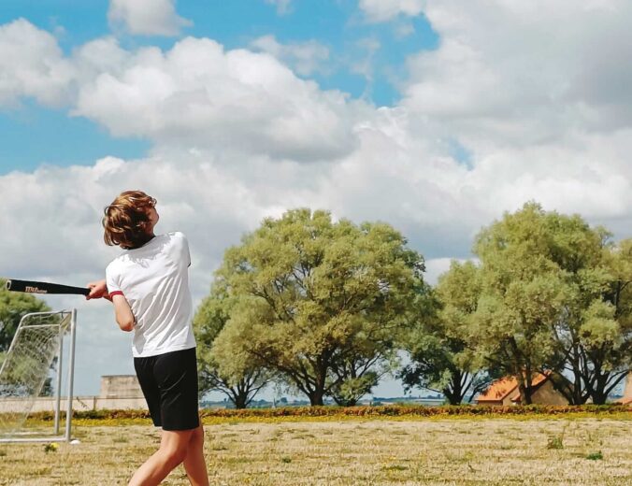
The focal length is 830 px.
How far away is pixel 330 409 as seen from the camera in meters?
36.7

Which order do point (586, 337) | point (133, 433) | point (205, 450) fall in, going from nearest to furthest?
point (205, 450) → point (133, 433) → point (586, 337)

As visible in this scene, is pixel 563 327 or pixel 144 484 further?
pixel 563 327

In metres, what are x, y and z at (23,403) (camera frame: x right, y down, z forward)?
(-4.74, 2.60, 13.46)

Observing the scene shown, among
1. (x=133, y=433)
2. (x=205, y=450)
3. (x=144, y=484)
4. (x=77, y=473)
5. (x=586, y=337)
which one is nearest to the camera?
(x=144, y=484)

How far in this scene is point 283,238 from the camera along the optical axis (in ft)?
167

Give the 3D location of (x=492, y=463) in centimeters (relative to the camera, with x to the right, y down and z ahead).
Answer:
(227, 284, 1070)

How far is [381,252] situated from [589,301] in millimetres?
12764

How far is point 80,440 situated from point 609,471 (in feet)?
35.6

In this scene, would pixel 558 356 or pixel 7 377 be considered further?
pixel 558 356

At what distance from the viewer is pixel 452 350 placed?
58.2 meters

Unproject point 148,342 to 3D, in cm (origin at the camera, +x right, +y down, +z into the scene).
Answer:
(-101, 60, 500)

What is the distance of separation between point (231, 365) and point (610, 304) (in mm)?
22920

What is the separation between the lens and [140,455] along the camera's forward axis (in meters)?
12.6

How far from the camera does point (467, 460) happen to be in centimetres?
1108

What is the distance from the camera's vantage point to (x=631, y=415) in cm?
3331

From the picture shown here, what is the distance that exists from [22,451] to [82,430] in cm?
988

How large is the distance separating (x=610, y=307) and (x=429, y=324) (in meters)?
11.5

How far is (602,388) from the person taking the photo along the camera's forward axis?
169ft

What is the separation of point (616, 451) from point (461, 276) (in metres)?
41.2

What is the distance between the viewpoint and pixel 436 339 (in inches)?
2189

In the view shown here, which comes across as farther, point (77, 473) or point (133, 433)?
point (133, 433)

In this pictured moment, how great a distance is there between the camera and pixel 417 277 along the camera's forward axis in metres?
54.2
